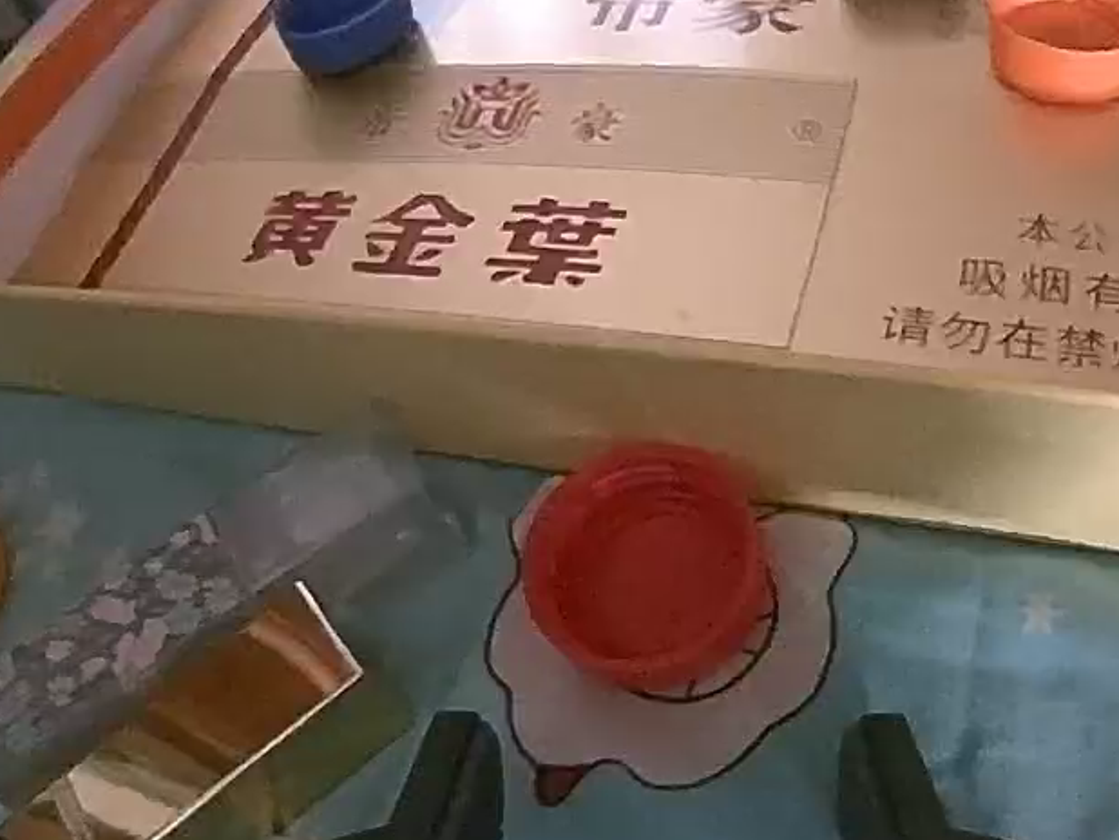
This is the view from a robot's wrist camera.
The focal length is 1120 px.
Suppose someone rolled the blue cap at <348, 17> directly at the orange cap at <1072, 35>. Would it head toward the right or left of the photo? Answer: right
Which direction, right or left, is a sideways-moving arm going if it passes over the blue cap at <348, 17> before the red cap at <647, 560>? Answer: right
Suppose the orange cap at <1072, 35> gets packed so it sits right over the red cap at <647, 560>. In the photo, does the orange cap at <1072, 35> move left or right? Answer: left
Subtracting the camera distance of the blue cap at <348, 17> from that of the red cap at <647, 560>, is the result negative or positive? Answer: negative
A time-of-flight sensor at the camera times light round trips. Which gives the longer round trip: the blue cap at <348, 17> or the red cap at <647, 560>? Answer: the blue cap
